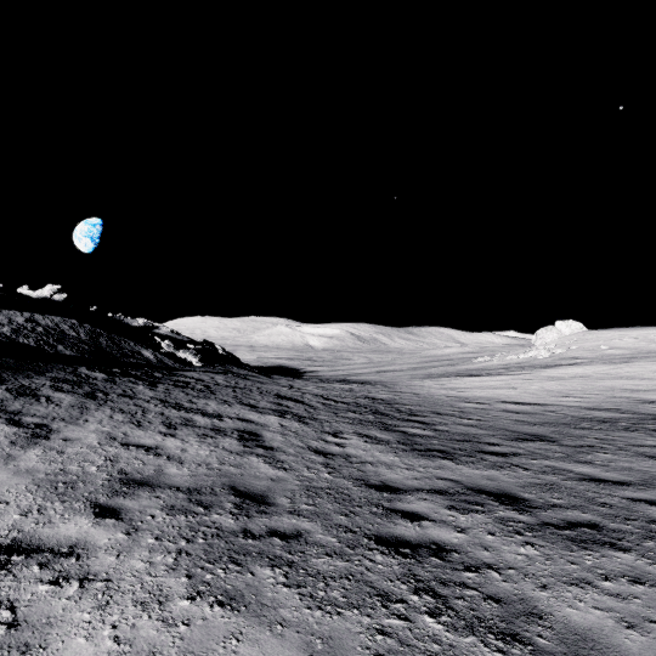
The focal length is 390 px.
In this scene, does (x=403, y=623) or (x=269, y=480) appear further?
(x=269, y=480)

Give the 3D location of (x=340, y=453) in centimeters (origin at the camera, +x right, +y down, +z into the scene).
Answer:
(25, 288, 898)

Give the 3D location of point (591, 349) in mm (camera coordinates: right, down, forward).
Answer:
(23349, 1932, 36477)

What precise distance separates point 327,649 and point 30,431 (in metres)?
8.19

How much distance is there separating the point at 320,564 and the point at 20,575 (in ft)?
9.42

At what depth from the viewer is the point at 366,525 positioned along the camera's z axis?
5288mm

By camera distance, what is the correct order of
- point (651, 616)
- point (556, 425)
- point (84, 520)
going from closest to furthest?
point (651, 616), point (84, 520), point (556, 425)

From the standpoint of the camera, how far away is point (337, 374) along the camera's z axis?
6030 centimetres

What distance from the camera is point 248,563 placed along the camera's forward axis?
4.03m

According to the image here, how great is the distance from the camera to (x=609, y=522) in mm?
5766

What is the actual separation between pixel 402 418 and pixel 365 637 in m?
11.2

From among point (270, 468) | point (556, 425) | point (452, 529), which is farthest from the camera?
point (556, 425)

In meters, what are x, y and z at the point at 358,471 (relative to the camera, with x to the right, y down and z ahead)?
(0.58, 2.85, 7.81)

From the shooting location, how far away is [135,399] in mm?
12562

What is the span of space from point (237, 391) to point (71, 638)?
46.9ft

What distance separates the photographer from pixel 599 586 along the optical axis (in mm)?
4137

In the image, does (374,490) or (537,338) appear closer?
(374,490)

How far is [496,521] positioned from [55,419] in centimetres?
966

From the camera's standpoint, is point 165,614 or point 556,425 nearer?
point 165,614

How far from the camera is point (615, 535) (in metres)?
5.36

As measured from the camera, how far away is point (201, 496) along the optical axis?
18.9 feet

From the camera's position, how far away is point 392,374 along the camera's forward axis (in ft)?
149

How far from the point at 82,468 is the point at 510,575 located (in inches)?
257
